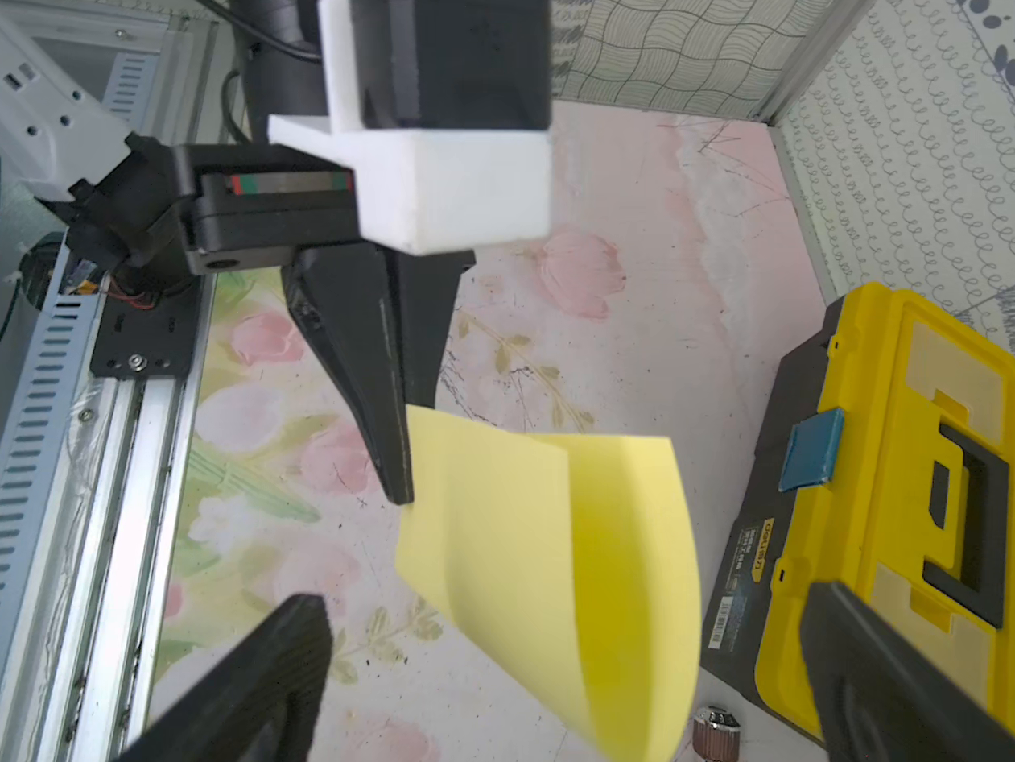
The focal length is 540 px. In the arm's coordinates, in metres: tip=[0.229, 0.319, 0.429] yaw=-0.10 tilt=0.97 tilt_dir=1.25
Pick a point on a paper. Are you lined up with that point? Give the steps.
Paper: at (544, 545)
Where the gripper would land if lowered straight down: (564, 616)
Error right in the picture ≈ -0.006 m
Error up in the picture ≈ 0.009 m
Picture right, in the arm's axes = (cos(yaw), sin(yaw)) = (cos(-0.10), sin(-0.10)) = (0.995, -0.100)
Picture up, in the arm's axes = (-sin(yaw), cos(yaw)) = (0.100, 0.995)
Move = error right × picture right + error up × picture up = -0.006 × (0.995, -0.100) + 0.009 × (0.100, 0.995) = (-0.005, 0.010) m
New position = tip + move = (0.229, 0.319) + (-0.005, 0.010) = (0.224, 0.329) m
Length of the move = √((-0.005)² + 0.010²) = 0.011 m
Lined up (within 0.02 m)? 0.011 < 0.02, so yes
